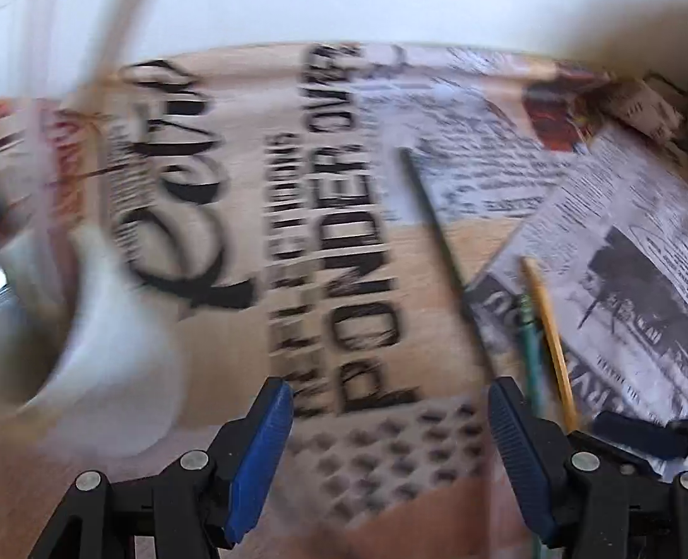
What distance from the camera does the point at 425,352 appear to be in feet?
0.630

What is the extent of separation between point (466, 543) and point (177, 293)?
201 millimetres

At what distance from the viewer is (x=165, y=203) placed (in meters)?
0.247

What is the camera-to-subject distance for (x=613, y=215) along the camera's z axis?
0.783 ft

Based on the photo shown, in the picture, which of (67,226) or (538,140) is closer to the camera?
(67,226)

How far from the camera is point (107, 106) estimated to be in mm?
252

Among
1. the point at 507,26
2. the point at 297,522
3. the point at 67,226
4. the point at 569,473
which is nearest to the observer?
the point at 569,473

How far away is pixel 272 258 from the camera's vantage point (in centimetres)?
22.2

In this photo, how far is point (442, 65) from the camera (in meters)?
0.259

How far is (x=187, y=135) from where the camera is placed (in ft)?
0.924

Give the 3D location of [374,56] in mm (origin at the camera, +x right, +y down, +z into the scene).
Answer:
(18, -163, 250)

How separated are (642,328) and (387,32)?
291 mm

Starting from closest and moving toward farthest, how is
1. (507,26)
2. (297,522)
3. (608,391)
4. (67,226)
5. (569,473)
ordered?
(569,473), (297,522), (608,391), (67,226), (507,26)

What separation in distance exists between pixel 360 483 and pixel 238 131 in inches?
10.12

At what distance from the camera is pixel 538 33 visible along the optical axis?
10.47 inches

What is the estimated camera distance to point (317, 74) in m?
0.268

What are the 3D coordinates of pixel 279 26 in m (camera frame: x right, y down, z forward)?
(-0.055, -0.195, 0.253)

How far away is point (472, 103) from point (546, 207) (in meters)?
0.126

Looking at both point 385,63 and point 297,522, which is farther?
point 385,63

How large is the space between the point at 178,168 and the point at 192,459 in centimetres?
24.0

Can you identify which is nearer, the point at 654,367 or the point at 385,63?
the point at 654,367

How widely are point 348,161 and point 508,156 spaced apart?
122 millimetres

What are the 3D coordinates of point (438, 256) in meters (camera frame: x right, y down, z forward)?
(0.055, -0.014, 0.221)
